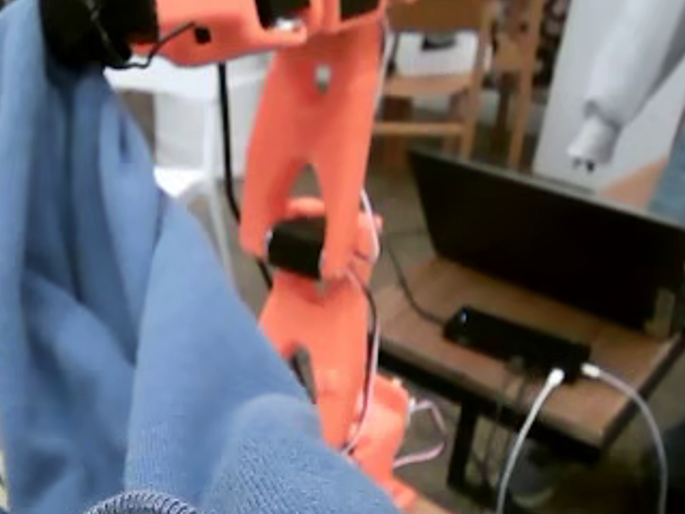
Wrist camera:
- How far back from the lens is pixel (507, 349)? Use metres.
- 0.87 meters.
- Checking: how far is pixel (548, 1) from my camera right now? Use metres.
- 2.46 meters.
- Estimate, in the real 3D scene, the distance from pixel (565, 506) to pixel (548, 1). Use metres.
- 1.54 meters.
